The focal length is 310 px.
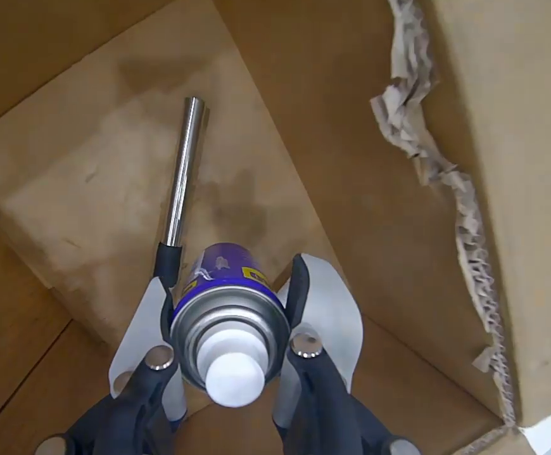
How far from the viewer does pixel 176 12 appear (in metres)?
0.20

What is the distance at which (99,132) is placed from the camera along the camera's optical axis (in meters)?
0.21

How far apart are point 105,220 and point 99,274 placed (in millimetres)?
44

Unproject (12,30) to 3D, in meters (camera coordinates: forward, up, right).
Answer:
(0.132, 0.093, -0.122)

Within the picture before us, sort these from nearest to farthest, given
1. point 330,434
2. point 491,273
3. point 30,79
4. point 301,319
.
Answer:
point 330,434 < point 301,319 < point 491,273 < point 30,79

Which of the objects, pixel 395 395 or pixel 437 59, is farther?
pixel 395 395

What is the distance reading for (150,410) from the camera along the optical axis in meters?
0.07

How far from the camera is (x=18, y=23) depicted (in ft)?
0.43

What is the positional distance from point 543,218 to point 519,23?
7.1cm

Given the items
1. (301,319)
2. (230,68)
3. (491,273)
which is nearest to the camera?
(301,319)

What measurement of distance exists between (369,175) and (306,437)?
126mm

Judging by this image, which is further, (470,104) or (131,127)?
(131,127)

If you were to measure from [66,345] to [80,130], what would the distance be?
0.511 feet

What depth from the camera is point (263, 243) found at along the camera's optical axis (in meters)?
0.26

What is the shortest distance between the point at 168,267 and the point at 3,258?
0.12 m

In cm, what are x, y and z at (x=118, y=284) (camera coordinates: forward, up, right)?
(23.2, -4.7, -12.7)

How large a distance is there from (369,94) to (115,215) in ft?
0.62

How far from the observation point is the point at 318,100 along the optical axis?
16.8 centimetres

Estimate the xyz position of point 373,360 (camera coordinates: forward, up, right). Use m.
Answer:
(0.240, -0.105, 0.076)

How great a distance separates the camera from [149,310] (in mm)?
99

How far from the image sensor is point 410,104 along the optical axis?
0.374 ft

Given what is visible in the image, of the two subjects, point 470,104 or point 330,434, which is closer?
point 330,434

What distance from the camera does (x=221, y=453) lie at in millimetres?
226
